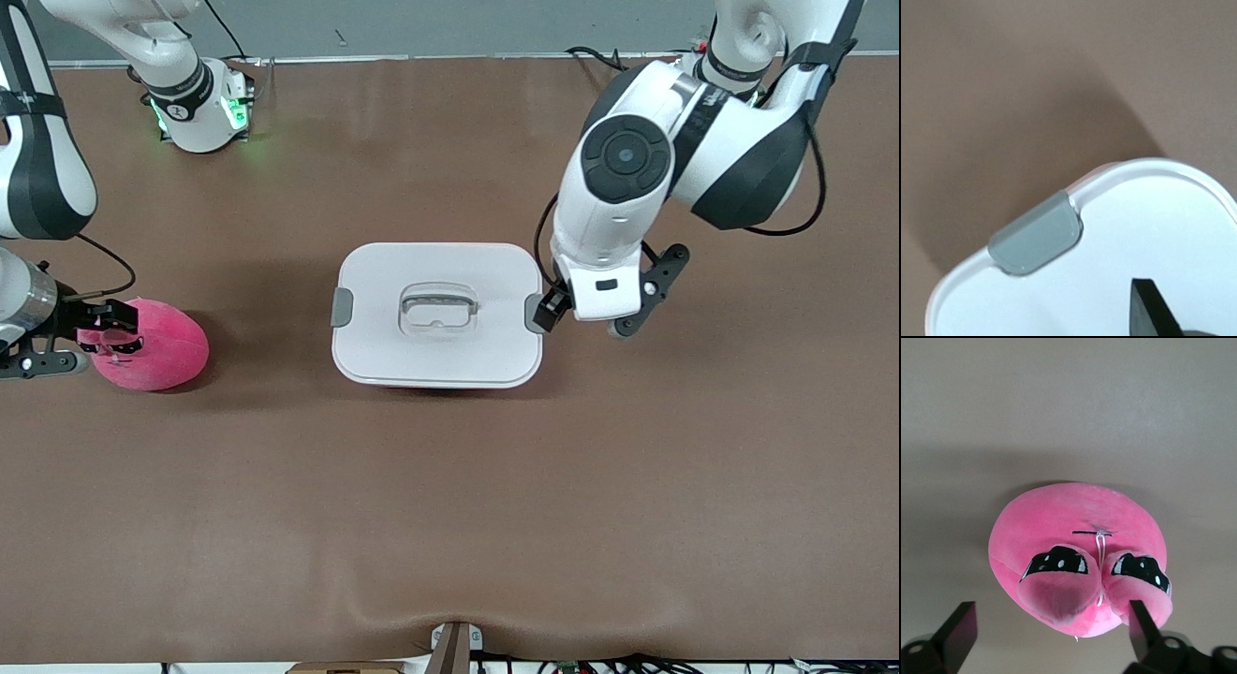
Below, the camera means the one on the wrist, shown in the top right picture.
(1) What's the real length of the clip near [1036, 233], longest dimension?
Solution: 0.063 meters
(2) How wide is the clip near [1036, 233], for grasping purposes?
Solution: 0.036 meters
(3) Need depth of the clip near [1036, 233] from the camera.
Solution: 0.285 meters
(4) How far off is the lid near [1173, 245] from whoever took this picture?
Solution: 0.282 meters
